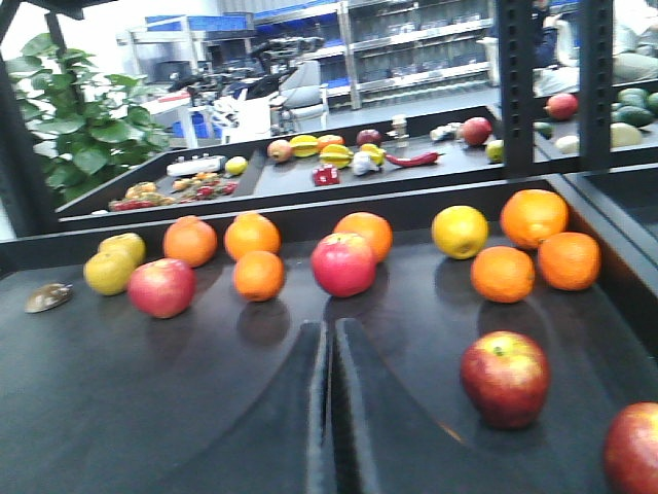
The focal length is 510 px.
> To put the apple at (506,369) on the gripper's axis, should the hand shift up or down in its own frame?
Down
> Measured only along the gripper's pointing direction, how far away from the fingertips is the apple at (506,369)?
Around 255 millimetres
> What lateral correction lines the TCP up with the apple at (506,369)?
151 millimetres to the right
